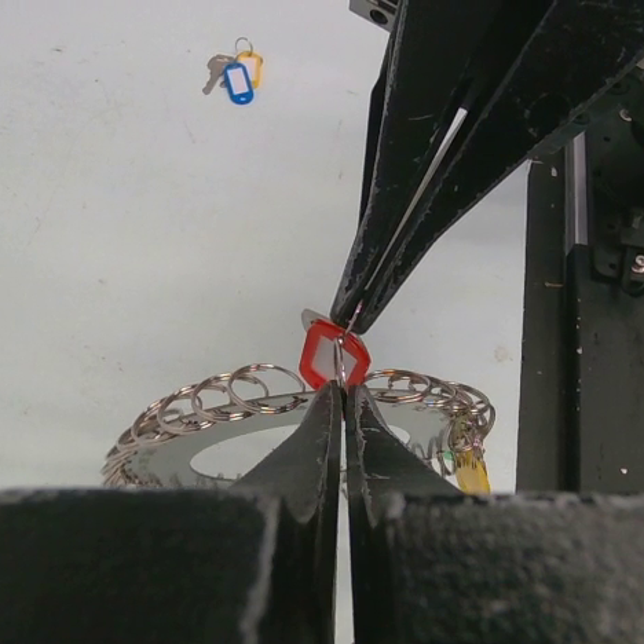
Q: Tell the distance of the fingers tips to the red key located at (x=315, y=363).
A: approx. 3.0 cm
